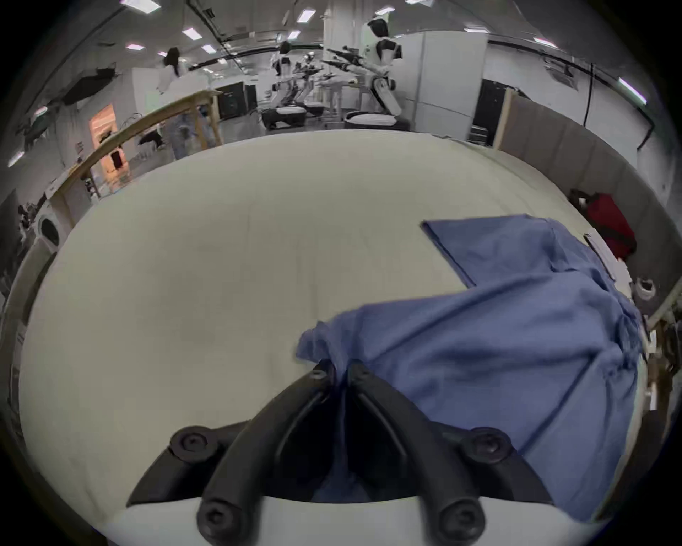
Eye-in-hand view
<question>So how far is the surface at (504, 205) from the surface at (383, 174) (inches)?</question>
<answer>8.9 in</answer>
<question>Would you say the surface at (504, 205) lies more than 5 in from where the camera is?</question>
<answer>Yes</answer>
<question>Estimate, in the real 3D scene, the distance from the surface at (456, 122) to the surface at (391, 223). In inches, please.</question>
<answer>110.5 in</answer>
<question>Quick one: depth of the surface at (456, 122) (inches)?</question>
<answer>70.3 in</answer>
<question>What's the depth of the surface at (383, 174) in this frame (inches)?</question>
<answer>10.3 in</answer>
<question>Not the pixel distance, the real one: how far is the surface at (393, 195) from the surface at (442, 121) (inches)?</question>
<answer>113.7 in</answer>
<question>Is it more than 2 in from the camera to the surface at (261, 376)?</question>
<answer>Yes</answer>
